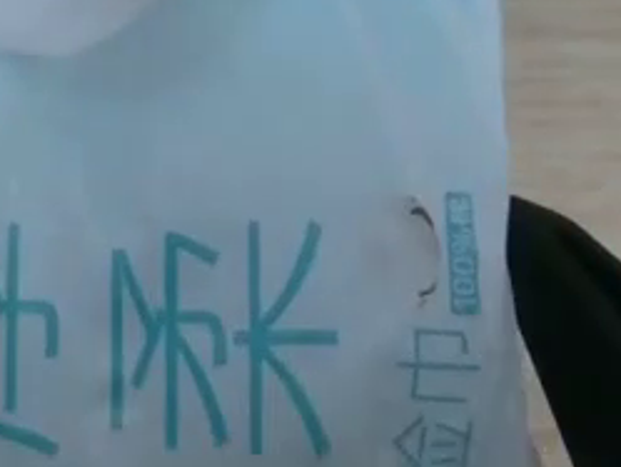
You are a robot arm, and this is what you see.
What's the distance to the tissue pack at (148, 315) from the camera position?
About 9.0cm.

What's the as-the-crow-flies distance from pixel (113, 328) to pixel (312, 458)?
About 2.6cm.

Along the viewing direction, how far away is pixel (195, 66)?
About 9.9cm.

